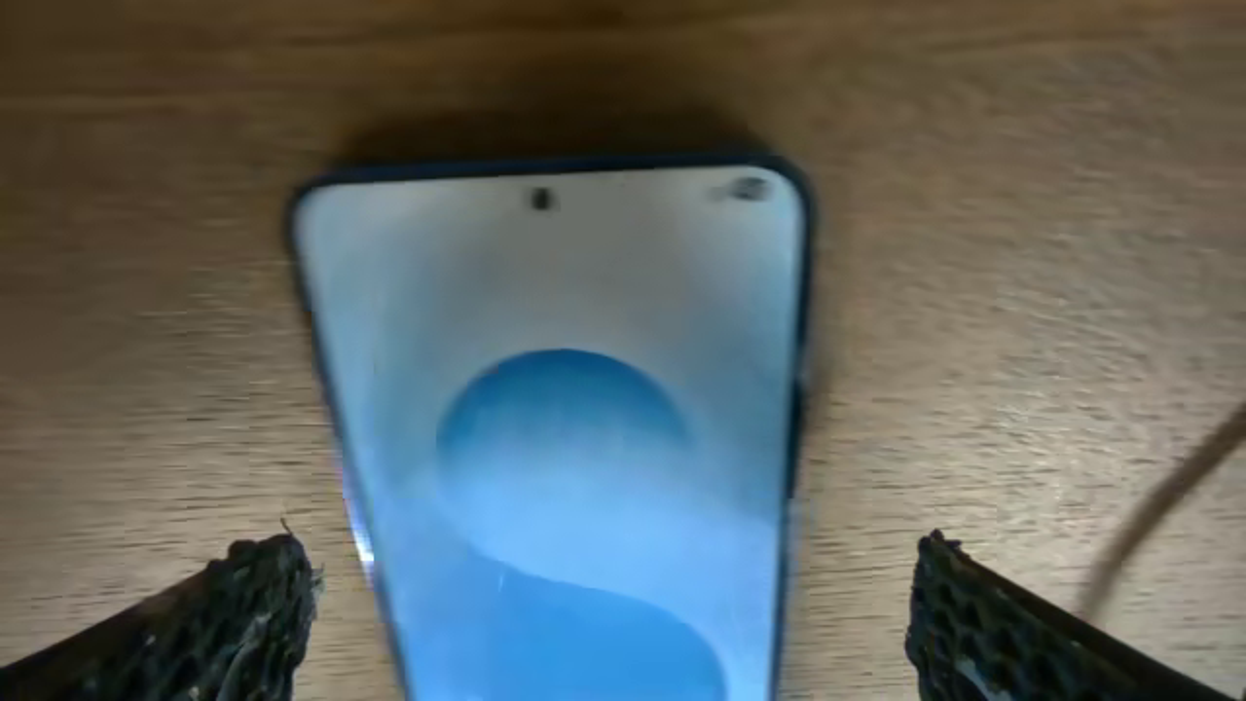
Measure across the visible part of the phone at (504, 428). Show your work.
Actual size ≈ 7.8 cm
Edges: (337, 428), (797, 428)
Size in the image = 797 - 337 = 460 px
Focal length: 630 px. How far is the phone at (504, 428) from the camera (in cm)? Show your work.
Depth = focal length * actual size / size in the image = 630 * 7.8 / 460 = 10.7 cm
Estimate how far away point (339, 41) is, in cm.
9.2
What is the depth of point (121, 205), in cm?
10.1
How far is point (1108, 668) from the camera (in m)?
0.06
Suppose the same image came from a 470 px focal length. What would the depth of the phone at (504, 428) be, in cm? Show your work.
Depth = focal length * actual size / size in the image = 470 * 7.8 / 460 = 8.0 cm
